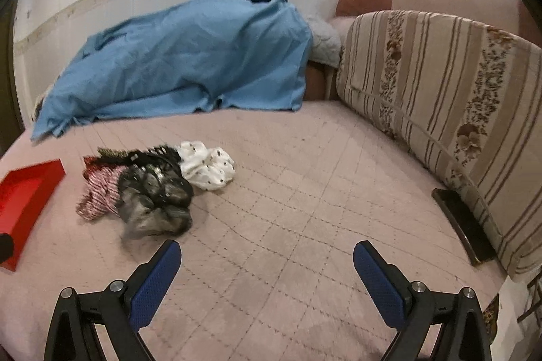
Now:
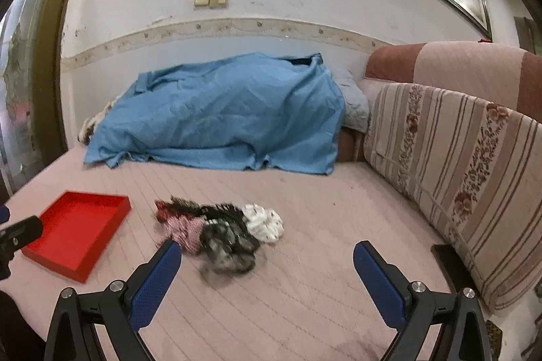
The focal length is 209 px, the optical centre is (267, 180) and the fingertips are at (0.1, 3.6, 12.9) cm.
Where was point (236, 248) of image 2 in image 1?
[159, 199]
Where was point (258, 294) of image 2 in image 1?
[194, 266]
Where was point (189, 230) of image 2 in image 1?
[110, 183]
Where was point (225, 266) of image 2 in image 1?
[142, 226]
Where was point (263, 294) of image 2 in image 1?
[202, 266]
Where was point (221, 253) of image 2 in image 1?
[136, 208]
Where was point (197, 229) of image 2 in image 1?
[117, 180]
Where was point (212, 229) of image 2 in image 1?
[130, 177]
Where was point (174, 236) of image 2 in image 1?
[93, 194]
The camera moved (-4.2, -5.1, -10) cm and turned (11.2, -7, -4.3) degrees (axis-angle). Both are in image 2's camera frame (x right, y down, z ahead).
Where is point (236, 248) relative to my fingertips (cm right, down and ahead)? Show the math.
Same point in image 1: (159, 199)
Lens distortion: too large to triangulate
Estimated depth ~ 29.0 cm
Right of the camera ~ -4.5 cm
Down from the camera ~ 9.9 cm
From the fingertips = (right, down, depth) - fingertips = (-4.5, 9.9, 29.0) - (0.1, 3.6, 12.9) = (-4.6, 6.3, 16.1) cm
If I closed now, would that point be between the fingertips? no
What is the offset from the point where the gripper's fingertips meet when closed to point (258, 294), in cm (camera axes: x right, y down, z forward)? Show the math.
Same point in image 1: (194, 266)
Lens distortion: too large to triangulate
Estimated depth ~ 26.3 cm
Right of the camera ~ -1.3 cm
Down from the camera ~ 16.1 cm
From the fingertips = (right, down, depth) - fingertips = (-1.3, 16.1, 26.3) - (0.1, 3.6, 12.9) = (-1.4, 12.5, 13.4) cm
If I closed now, would that point be between the fingertips? no
